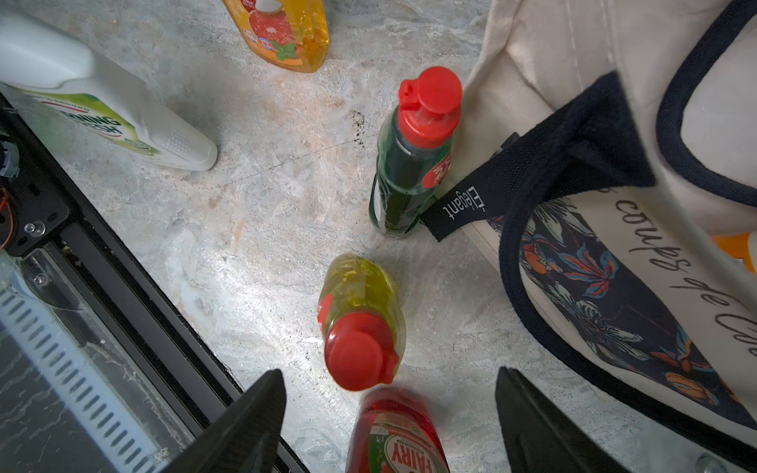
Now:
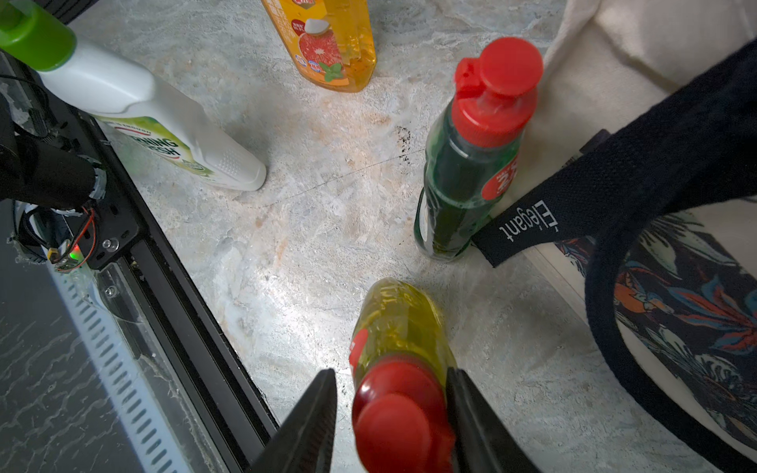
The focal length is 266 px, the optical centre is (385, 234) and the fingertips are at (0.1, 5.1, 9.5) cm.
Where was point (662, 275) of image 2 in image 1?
[554, 244]
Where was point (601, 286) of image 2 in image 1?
[509, 254]
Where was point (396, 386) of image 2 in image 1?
[357, 328]
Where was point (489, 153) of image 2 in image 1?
[427, 152]
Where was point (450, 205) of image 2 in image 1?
[398, 191]
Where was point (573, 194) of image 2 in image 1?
[493, 183]
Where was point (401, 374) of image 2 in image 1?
[361, 320]
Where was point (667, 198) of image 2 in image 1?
[543, 190]
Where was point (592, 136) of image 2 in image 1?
[508, 137]
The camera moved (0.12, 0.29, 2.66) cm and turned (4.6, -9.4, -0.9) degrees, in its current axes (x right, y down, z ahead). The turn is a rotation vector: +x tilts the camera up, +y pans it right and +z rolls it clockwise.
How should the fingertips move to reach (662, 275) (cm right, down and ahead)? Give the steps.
In image 1: (554, 244)
Lens distortion: small
Corrected for the turn = (554, 244) rotated by (-4.6, 9.4, 0.9) degrees = (624, 272)
Shift in x = 624 - 662 = -38 px
Pixels from centre = 624 - 385 = 239 px
Depth = (focal length * move right - pixels from centre * move ahead) / shift = (266 * 0.12 - 239 * 2.66) / (-38) = (31.92 - 635.74) / (-38) = -603.82 / (-38) = 15.9 cm
Right of the camera ~ 16.6 cm
Down from the camera ~ 2.3 cm
Offset = (right, down, depth) - fingertips = (16.6, 2.3, 15.9) - (0.1, 5.1, 9.5) = (16.5, -2.8, 6.4) cm
Is that point where the fingertips would close? no
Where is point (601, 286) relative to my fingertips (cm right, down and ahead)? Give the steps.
In image 1: (509, 254)
Lens distortion: small
Corrected for the turn = (509, 254) rotated by (-4.6, 9.4, 0.9) degrees = (568, 281)
Shift in x = 568 - 601 = -33 px
Pixels from centre = 568 - 385 = 183 px
Depth = (focal length * move right - pixels from centre * move ahead) / shift = (266 * 0.12 - 183 * 2.66) / (-33) = (31.92 - 486.78) / (-33) = -454.86 / (-33) = 13.8 cm
Right of the camera ~ 11.2 cm
Down from the camera ~ 2.5 cm
Offset = (right, down, depth) - fingertips = (11.2, 2.5, 13.8) - (0.1, 5.1, 9.5) = (11.1, -2.6, 4.3) cm
Is that point where the fingertips would close? no
